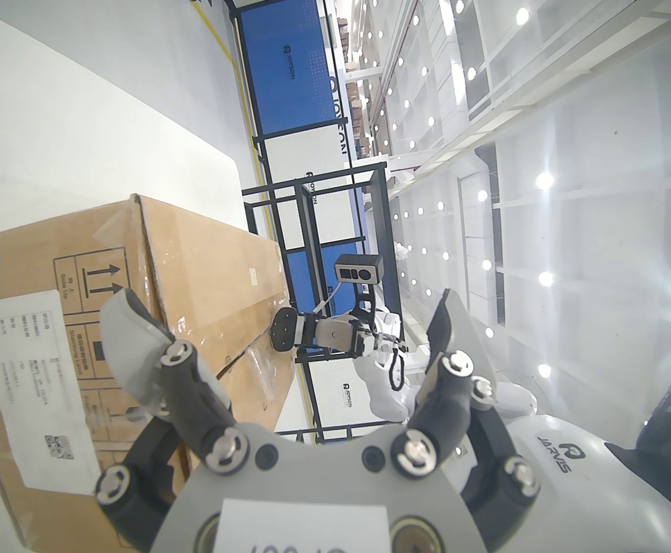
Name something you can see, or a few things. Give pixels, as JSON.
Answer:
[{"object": "box", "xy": [209, 273]}]

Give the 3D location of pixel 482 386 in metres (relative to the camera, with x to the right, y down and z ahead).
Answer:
(0.052, 0.034, 0.078)

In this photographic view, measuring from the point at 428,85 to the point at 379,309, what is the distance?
5439 mm

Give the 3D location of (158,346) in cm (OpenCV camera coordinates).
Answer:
(-5.2, 2.1, 7.8)

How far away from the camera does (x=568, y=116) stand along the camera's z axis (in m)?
2.919

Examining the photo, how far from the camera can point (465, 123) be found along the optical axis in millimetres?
3829

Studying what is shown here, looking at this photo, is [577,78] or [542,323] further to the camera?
[542,323]

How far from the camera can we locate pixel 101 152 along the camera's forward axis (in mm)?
279

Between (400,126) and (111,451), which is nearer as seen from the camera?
(111,451)

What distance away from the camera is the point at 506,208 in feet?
13.357

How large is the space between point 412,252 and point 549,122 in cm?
354.4

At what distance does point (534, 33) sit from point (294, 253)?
13.067 feet

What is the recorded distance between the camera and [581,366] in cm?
336.9

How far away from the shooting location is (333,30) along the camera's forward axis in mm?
2798

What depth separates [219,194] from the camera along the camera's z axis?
1.946 ft

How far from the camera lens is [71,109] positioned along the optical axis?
240 mm

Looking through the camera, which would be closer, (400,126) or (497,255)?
(497,255)

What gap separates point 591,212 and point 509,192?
122.4 centimetres
